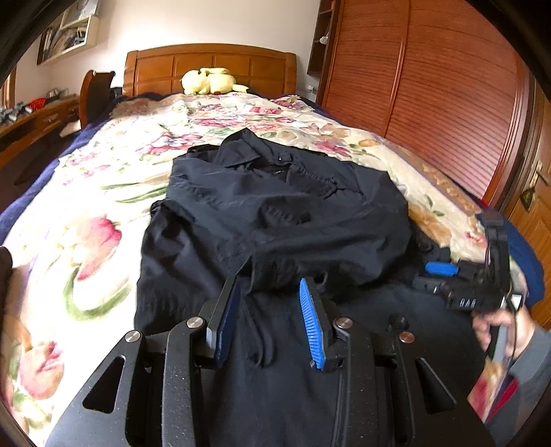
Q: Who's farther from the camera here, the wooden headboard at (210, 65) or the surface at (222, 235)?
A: the wooden headboard at (210, 65)
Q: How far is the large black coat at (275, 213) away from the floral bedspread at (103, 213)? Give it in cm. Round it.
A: 27 centimetres
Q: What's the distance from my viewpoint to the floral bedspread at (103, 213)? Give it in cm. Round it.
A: 26 centimetres
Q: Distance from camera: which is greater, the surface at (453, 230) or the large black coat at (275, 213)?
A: the surface at (453, 230)
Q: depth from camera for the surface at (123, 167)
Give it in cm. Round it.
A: 38 centimetres
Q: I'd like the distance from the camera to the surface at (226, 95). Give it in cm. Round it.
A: 116 centimetres
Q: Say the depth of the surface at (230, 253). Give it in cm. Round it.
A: 23 centimetres
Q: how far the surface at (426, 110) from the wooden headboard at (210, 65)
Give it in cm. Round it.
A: 145 centimetres
